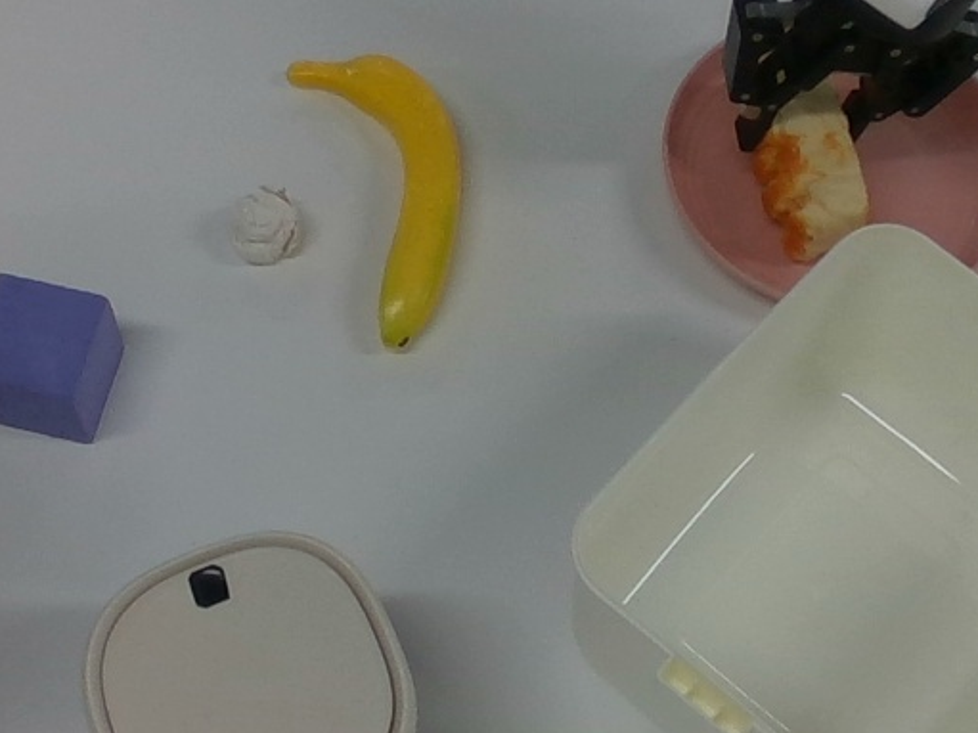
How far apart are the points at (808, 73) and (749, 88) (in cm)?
3.3
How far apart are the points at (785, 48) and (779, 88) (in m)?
0.021
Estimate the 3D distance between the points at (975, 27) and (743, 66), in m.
0.124
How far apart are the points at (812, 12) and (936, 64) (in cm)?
9.5
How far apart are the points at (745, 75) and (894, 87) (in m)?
0.081
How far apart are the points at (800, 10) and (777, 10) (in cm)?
1.1
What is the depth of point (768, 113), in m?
0.914
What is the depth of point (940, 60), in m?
0.900
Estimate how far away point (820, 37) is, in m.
0.862
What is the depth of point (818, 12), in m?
0.846
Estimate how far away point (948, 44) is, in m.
0.885
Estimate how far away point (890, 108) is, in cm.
91.6
